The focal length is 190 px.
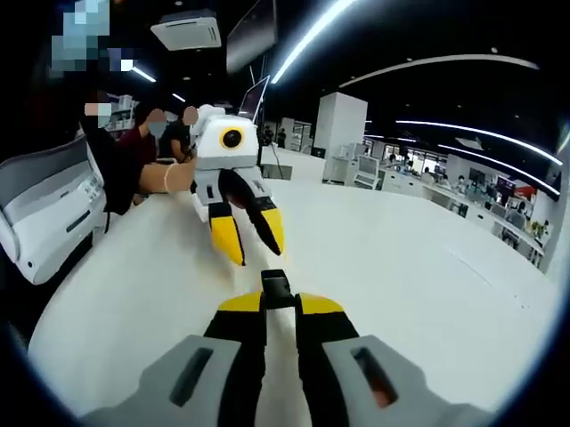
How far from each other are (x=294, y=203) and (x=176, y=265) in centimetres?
28.0

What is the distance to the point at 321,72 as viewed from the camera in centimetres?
336.0

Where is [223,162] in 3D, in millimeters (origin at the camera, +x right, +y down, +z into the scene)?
(-73, -60, 214)

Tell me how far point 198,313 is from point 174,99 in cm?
626.0

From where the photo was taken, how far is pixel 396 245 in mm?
262

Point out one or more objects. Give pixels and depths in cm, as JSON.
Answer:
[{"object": "white table", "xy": [401, 267], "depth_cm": 20.2}]

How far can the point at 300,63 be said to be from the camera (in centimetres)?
309.2

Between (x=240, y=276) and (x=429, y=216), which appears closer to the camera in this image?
(x=240, y=276)

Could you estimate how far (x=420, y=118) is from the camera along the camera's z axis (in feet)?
11.677

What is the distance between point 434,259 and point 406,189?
261.6cm

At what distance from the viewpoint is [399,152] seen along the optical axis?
474.0cm

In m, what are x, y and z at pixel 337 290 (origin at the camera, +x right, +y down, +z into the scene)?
(0.050, 0.075, 0.163)

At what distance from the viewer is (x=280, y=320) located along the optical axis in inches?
4.92

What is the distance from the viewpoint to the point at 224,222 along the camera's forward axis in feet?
0.547

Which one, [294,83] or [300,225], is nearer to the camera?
[300,225]

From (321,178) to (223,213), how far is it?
2090 mm

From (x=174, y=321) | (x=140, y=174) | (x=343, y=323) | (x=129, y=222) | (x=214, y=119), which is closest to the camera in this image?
(x=343, y=323)

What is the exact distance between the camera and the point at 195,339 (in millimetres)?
54
